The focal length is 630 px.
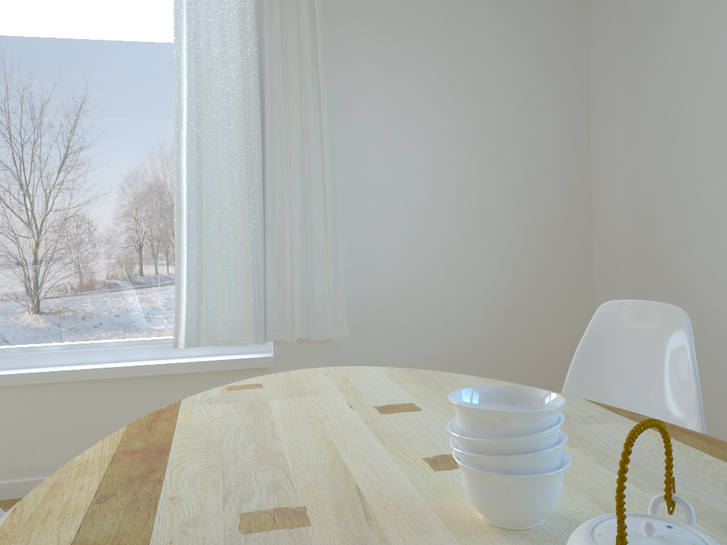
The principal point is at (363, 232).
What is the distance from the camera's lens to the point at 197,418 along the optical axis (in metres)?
1.31

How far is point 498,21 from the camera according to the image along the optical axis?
3224mm

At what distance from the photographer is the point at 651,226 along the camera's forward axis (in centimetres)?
289

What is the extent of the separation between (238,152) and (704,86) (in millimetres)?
1981

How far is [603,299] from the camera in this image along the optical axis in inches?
128

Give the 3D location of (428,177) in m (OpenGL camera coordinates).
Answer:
(0.32, 0.28, -3.14)

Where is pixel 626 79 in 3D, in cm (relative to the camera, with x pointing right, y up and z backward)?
(127, 74, -304)

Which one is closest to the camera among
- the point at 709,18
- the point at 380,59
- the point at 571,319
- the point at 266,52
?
the point at 709,18

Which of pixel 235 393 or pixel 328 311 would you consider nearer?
pixel 235 393

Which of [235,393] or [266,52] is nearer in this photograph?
[235,393]

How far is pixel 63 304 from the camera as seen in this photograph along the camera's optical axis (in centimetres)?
284

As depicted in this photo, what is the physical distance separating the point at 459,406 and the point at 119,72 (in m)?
2.62

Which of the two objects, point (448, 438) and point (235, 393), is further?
point (235, 393)

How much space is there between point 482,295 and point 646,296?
0.76 meters

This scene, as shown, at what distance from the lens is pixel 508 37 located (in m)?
3.24

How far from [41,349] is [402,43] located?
7.24 feet

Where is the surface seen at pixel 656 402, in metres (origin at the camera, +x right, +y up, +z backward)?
(0.77, -0.44, -1.65)

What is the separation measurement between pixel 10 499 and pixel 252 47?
2233 millimetres

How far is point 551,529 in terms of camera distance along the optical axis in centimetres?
79

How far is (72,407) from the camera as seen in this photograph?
276 cm

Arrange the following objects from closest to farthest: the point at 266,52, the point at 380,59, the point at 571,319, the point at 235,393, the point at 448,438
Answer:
the point at 448,438 < the point at 235,393 < the point at 266,52 < the point at 380,59 < the point at 571,319

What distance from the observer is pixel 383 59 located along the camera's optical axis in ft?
10.1

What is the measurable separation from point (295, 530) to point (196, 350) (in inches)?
88.6
